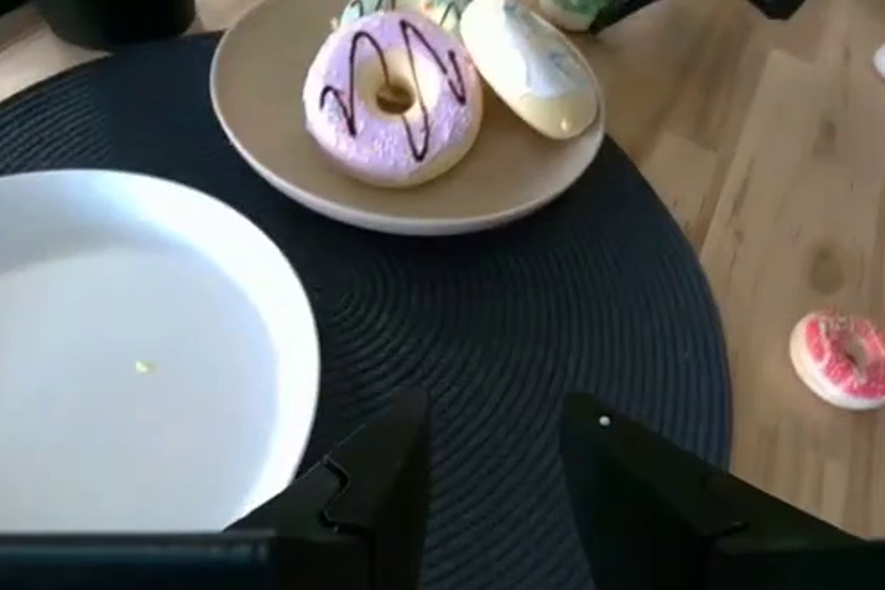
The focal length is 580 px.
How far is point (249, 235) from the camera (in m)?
0.241
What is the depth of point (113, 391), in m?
0.221
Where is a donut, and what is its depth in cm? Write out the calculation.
Location: (393, 90)
Endpoints: (303, 99), (481, 99)
Apparent size = 481 - 303 = 178 px
Physical size ~ 8.3 cm
Distance from the camera = focal length * physical size / apparent size = 580 * 8.3 / 178 = 27.0 cm
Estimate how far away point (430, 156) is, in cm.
26.9
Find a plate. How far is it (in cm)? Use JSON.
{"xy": [99, 352], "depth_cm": 22.8}
